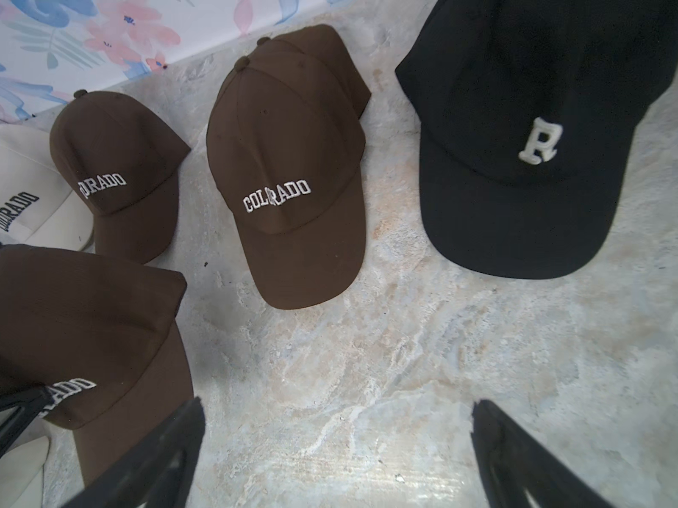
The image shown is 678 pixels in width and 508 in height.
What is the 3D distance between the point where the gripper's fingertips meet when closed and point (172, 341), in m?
0.213

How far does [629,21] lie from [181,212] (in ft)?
1.563

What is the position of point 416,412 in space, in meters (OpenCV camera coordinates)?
(0.078, 0.149, 0.285)

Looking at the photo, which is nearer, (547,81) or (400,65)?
(547,81)

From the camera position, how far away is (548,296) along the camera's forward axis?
0.264 m

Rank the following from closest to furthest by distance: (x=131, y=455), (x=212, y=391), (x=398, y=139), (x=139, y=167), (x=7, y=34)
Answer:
(x=131, y=455) → (x=398, y=139) → (x=212, y=391) → (x=139, y=167) → (x=7, y=34)

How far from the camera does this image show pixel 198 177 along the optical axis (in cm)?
41.1

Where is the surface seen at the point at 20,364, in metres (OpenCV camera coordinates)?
(-0.231, 0.075, 0.209)

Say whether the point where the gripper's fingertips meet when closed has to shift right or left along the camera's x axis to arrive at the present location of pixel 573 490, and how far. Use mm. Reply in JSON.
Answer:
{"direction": "right", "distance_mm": 46}

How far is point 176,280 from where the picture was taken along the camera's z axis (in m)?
0.249

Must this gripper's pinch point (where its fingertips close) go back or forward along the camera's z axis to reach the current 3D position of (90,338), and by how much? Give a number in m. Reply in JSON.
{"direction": "forward", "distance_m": 0.120}

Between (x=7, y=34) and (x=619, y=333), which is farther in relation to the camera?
(x=7, y=34)

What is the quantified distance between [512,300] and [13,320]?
1.295 ft

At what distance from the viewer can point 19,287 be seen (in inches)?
7.62

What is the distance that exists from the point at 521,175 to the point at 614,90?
78 mm

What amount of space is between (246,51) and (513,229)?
416 millimetres

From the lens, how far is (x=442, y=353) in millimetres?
285

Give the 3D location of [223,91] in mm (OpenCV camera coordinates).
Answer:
(-109, -143, 271)

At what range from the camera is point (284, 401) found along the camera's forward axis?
0.328 meters

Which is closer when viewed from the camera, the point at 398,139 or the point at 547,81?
the point at 547,81

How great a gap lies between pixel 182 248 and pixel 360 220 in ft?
0.848

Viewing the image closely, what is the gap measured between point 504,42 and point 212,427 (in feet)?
1.537

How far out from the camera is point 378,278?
314mm

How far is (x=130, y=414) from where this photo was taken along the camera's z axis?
24.5cm

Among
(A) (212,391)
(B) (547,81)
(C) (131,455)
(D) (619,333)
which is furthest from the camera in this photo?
(A) (212,391)

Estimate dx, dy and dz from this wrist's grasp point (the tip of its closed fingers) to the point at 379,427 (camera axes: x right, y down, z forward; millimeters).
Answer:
(40, 116, 198)

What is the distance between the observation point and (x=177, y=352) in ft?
0.826
